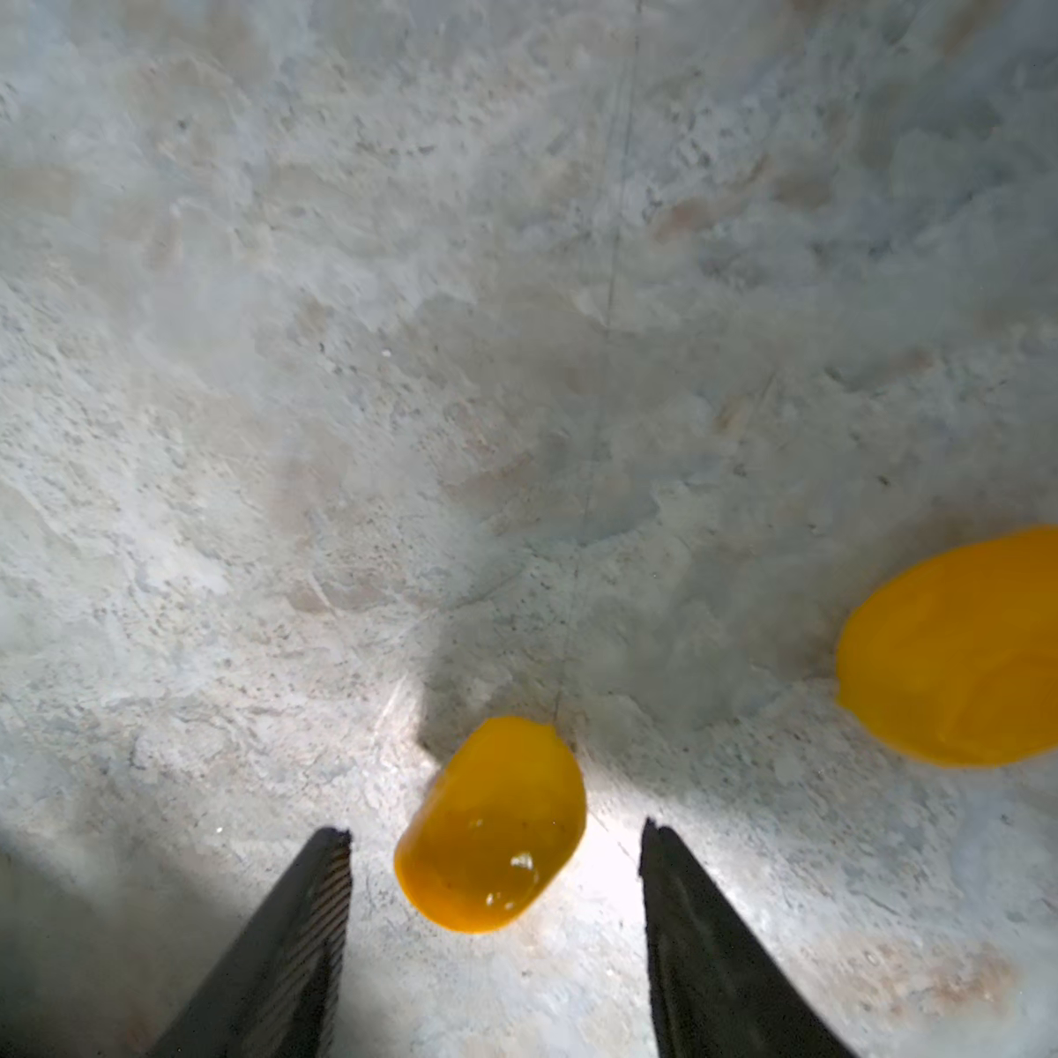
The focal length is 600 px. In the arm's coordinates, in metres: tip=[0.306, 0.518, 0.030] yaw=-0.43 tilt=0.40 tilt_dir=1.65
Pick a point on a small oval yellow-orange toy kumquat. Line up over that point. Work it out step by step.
Small oval yellow-orange toy kumquat: at (492, 835)
Where the gripper would land: (482, 862)
Offset right in the picture: about 0.002 m
Offset up in the picture: about 0.004 m
Picture right, in the arm's axes = (cos(yaw), sin(yaw)) = (cos(-0.43), sin(-0.43)) = (0.909, -0.417)
Picture up, in the arm's axes = (-sin(yaw), cos(yaw)) = (0.417, 0.909)
Move = offset right * picture right + offset up * picture up = 0.002 * (0.909, -0.417) + 0.004 * (0.417, 0.909) = (0.003, 0.003) m
Goal = tip + move = (0.306, 0.518) + (0.003, 0.003) = (0.309, 0.521) m
Distance to move = sqrt(0.003^2 + 0.003^2) = 0.004 m
Lined up before moving (within 0.02 m)? 0.004 < 0.02, so yes
